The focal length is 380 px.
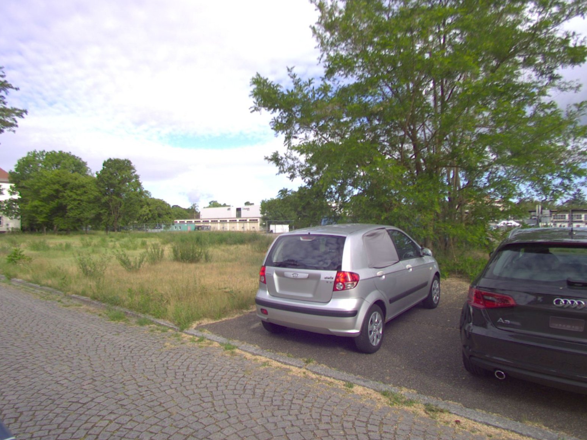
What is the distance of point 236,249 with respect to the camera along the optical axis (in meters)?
21.9

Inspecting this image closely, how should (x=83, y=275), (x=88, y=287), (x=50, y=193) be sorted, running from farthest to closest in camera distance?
(x=50, y=193) > (x=83, y=275) > (x=88, y=287)

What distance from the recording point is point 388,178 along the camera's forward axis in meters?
8.51

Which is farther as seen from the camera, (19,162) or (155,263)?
(19,162)

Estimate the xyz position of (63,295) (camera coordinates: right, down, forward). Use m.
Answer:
(-5.24, 1.67, 8.37)

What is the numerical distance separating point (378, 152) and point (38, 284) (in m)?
9.45

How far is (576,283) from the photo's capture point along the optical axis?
9.76 feet

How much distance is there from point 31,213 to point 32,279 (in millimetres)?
63790

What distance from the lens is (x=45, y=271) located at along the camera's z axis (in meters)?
11.4

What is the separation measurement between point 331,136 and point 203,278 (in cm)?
515

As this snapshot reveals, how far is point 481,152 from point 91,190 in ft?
192

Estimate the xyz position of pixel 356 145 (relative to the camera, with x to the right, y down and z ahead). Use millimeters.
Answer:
(1344, -1557, 8123)

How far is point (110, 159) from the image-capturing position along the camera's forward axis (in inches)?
2114

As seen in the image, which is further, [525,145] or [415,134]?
[415,134]

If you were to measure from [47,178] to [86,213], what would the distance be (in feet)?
35.3

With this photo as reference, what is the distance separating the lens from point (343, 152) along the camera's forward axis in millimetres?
8037

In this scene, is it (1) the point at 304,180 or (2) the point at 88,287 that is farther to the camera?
(1) the point at 304,180

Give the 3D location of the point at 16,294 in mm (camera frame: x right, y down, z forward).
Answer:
(-6855, 1777, 9020)

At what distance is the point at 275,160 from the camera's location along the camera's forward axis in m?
11.6

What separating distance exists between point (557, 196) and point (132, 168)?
5608 centimetres

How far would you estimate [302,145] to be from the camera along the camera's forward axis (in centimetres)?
766

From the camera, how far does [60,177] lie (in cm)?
6253

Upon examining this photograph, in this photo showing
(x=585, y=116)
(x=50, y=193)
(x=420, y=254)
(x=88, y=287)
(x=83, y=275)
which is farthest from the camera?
(x=50, y=193)
